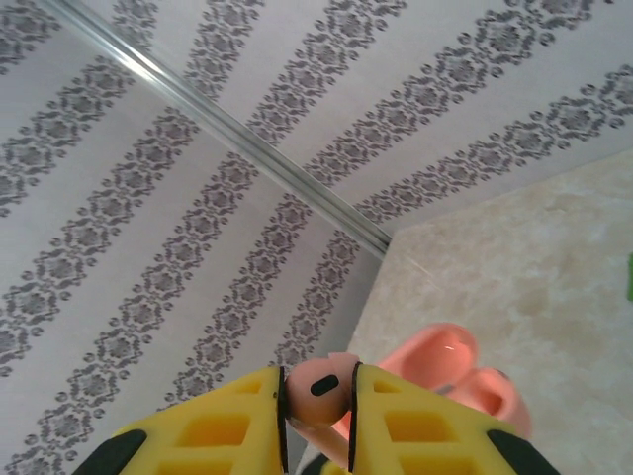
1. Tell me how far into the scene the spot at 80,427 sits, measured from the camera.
55.1cm
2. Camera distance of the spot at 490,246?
55.7cm
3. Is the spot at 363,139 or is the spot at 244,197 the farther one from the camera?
The spot at 244,197
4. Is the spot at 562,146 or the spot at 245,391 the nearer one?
The spot at 245,391
